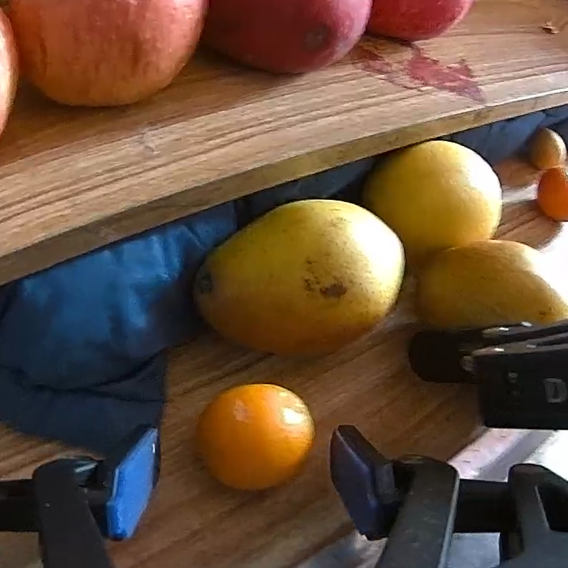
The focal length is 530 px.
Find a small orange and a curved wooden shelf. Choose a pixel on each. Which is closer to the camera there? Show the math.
Small orange: pixel (256, 435), depth: about 14.8 cm
Curved wooden shelf: pixel (528, 49), depth: about 25.1 cm
Compare the depths: 14.8 < 25.1
Answer: small orange
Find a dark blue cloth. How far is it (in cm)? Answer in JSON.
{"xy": [69, 335], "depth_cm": 15.1}
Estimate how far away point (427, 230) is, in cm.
19.7
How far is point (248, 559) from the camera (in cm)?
15.2
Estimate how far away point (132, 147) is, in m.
0.155
